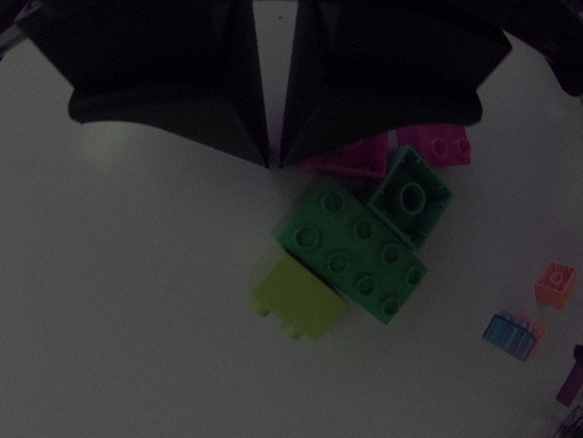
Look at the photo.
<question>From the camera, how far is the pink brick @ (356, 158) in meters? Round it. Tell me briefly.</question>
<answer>The range from the camera to the pink brick @ (356, 158) is 0.10 metres.</answer>
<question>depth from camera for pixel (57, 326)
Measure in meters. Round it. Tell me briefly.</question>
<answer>Pixel (57, 326) has a depth from the camera of 0.10 metres.</answer>
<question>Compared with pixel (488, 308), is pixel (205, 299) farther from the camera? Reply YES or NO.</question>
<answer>NO.</answer>
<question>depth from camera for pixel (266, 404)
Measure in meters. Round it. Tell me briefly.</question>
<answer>Measured from the camera, pixel (266, 404) is 0.12 metres away.</answer>
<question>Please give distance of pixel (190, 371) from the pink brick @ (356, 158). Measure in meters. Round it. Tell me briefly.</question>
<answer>The direct distance between pixel (190, 371) and the pink brick @ (356, 158) works out to 0.13 metres.</answer>
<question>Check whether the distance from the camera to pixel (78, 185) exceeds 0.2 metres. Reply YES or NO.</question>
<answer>NO.</answer>
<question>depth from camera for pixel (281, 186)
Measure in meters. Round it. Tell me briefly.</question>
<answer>Pixel (281, 186) is at a depth of 0.12 metres.</answer>
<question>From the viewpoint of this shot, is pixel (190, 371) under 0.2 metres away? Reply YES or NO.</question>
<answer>YES.</answer>
